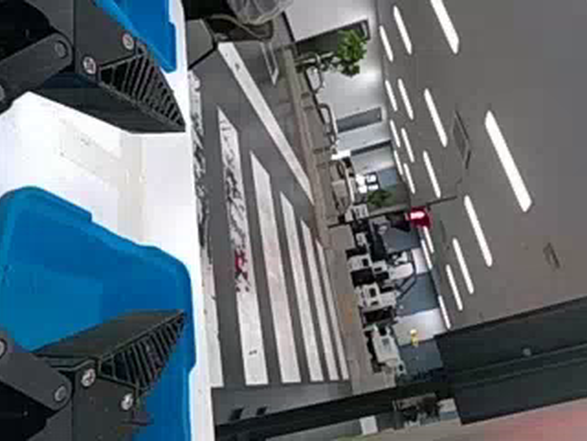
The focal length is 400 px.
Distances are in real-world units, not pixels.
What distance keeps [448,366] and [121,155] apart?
1409mm

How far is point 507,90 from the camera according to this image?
12.999 feet

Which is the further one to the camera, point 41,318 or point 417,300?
point 417,300

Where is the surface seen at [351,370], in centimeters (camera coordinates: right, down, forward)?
(97.4, 251.3, 663.3)

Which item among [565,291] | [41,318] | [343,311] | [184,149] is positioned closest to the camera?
[41,318]

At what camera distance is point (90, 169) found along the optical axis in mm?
491

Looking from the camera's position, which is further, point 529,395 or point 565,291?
point 565,291

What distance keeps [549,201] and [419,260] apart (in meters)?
3.842

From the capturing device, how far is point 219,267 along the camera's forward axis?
2635 mm

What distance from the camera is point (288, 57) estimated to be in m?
6.560

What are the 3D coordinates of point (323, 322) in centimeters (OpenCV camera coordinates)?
(41.5, 138.2, 539.5)

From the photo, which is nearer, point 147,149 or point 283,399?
point 147,149

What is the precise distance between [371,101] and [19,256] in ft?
22.089

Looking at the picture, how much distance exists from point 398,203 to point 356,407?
559.5 centimetres

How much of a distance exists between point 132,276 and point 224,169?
2.829 m

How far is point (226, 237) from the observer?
2.879 meters

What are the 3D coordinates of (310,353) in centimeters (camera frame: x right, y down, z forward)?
(19.2, 143.4, 428.9)

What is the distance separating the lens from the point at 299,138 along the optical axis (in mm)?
6693

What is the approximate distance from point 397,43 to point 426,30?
540 millimetres

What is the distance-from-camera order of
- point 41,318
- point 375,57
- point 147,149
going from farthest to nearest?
point 375,57 → point 147,149 → point 41,318

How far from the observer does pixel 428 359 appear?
7496 millimetres

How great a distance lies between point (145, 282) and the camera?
0.464 metres

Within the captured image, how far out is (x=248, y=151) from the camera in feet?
13.274
